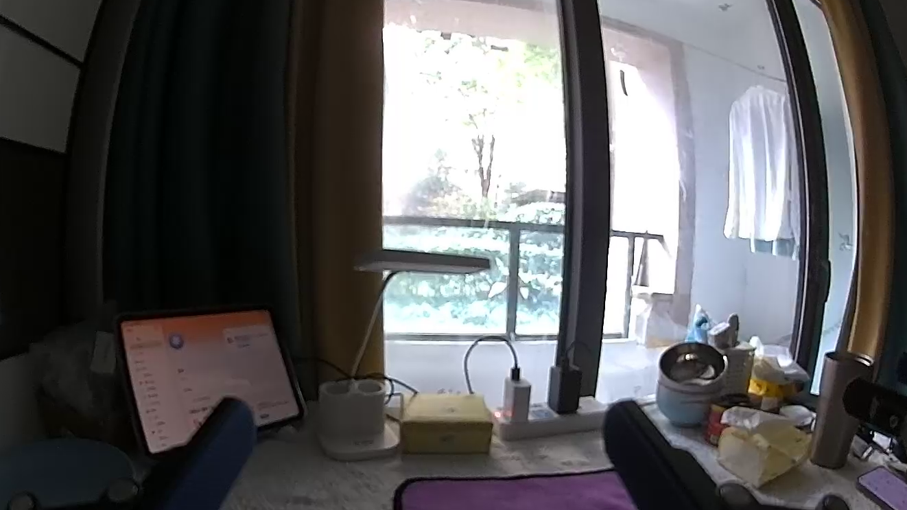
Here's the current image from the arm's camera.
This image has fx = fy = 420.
1. Can you estimate how wide the yellow tissue box at (x=437, y=422) actually is (cm)? Answer in a sentence.
Width-wise, the yellow tissue box at (x=437, y=422) comes in at 11.8 cm.
2. Estimate, in the real 3D scene, the distance from the yellow tissue box at (x=437, y=422) to the tablet at (x=182, y=360). Use cm. Answer in a sentence.
The Euclidean distance from the yellow tissue box at (x=437, y=422) to the tablet at (x=182, y=360) measures 33.6 cm.
3. Work out how far the white desk lamp at (x=353, y=428) is from the camera's viewpoint. Use cm. Answer in a sentence.
The camera sees the white desk lamp at (x=353, y=428) at a depth of 53.4 cm.
